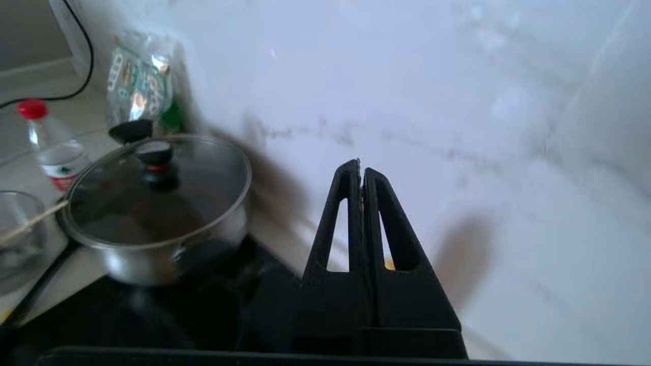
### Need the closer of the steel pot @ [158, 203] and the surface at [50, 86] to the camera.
the steel pot @ [158, 203]

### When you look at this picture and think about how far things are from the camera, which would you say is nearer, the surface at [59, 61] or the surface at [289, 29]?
the surface at [289, 29]

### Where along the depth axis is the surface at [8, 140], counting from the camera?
72.6 cm

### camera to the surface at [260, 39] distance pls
43.6 cm

